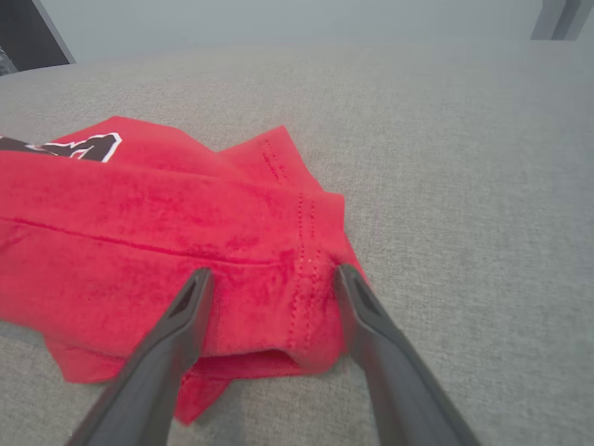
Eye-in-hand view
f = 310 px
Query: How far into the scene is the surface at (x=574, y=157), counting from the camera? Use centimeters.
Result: 16.0 centimeters
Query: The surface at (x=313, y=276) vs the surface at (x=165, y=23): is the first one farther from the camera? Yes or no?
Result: no
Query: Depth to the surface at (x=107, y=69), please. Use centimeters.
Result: 33.8 centimeters
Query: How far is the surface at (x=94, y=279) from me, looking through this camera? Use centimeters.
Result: 11.5 centimeters
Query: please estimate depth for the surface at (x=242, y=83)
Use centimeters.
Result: 25.4 centimeters
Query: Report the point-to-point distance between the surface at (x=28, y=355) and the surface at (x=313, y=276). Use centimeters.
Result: 13.2 centimeters
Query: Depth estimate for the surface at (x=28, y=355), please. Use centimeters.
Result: 11.9 centimeters
